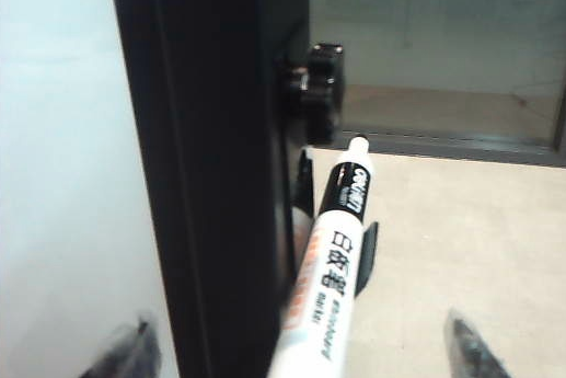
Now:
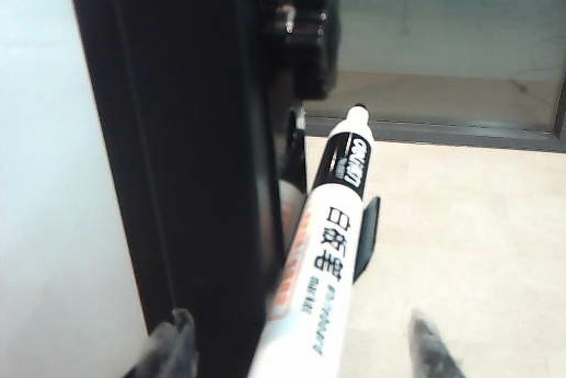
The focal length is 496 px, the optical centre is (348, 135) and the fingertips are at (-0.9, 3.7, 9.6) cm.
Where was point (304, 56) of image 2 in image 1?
[316, 112]
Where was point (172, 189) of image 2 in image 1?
[205, 214]
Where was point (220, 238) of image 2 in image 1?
[244, 257]
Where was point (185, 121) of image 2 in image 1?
[218, 159]
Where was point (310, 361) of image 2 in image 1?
[319, 363]
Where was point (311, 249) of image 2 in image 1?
[319, 268]
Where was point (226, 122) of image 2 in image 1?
[251, 161]
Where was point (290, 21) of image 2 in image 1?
[304, 84]
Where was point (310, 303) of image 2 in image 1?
[319, 315]
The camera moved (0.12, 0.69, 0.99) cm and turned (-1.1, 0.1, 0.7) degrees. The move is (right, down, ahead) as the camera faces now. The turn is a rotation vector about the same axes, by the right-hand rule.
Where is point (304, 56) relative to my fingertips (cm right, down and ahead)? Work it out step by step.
In image 1: (316, 112)
Lens distortion: small
With the camera's turn undone = (316, 112) rotated by (1.1, -0.1, -0.7) degrees = (315, 103)
Shift in y = 103 - 56 = 47 px
Pixels from centre = 103 - 135 = -32 px
Depth = (focal length × move down - pixels from centre × move ahead) / shift = (496 × 0.69 - (-32) × 0.99) / 47 = (342.24 - (-31.68)) / 47 = 373.92 / 47 = 8.0 cm
Right of the camera = (x - centre x) × depth / focal length = (304 - 348) × 8.0 / 496 = -0.7 cm
Down from the camera = (y - centre y) × depth / focal length = (56 - 135) × 8.0 / 496 = -1.3 cm
From the fingertips = (right, down, depth) - fingertips = (-0.7, -1.3, 8.0) - (-0.9, 3.7, 9.6) = (0.2, -5.0, -1.6) cm
Between the fingers? no
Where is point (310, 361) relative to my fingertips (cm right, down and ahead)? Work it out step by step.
In image 1: (319, 363)
Lens distortion: small
With the camera's turn undone = (319, 363) rotated by (1.1, -0.1, -0.7) degrees = (321, 352)
Shift in x = 321 - 310 = 11 px
Pixels from centre = 321 - 348 = -27 px
Depth = (focal length × move right - pixels from centre × move ahead) / shift = (496 × 0.12 - (-27) × 0.99) / 11 = (59.52 - (-26.73)) / 11 = 86.25 / 11 = 7.8 cm
Right of the camera = (x - centre x) × depth / focal length = (310 - 348) × 7.8 / 496 = -0.6 cm
Down from the camera = (y - centre y) × depth / focal length = (361 - 135) × 7.8 / 496 = 3.6 cm
From the fingertips = (right, down, depth) - fingertips = (-0.6, 3.6, 7.8) - (-0.9, 3.7, 9.6) = (0.3, -0.1, -1.8) cm
Between the fingers? maybe
